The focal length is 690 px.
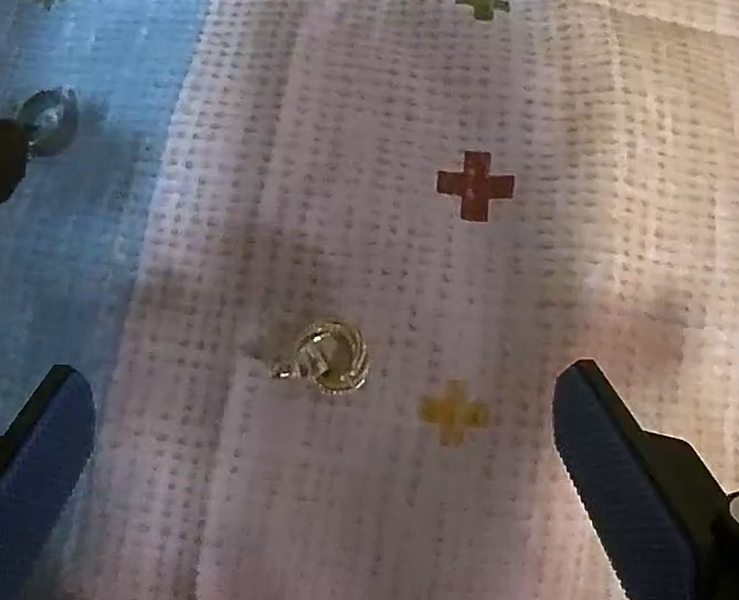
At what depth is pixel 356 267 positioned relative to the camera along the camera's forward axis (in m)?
0.170

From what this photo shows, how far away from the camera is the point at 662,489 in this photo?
3.38 inches

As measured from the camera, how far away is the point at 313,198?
0.575 feet

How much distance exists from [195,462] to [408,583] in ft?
0.192

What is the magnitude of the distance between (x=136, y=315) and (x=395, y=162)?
0.078m

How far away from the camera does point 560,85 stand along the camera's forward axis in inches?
7.08

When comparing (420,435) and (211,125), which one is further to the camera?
(211,125)

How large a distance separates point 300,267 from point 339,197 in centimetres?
2.1

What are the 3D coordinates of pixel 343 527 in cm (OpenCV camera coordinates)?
(-0.6, 5.4, 15.6)

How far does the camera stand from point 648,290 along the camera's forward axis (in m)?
0.167

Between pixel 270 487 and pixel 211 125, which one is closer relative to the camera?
pixel 270 487

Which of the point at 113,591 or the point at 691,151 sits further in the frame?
the point at 691,151

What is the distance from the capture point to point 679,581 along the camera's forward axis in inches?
2.98

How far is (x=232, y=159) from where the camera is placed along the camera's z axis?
178 millimetres

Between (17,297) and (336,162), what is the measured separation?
0.096 metres

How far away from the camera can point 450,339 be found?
16.5 centimetres

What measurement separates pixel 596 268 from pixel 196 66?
0.411 ft

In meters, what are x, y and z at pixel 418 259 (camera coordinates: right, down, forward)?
(0.012, -0.010, 0.171)

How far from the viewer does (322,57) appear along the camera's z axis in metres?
0.185

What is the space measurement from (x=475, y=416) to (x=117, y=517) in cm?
9.2

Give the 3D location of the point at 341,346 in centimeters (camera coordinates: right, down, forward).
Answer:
(-0.7, 1.1, 16.6)
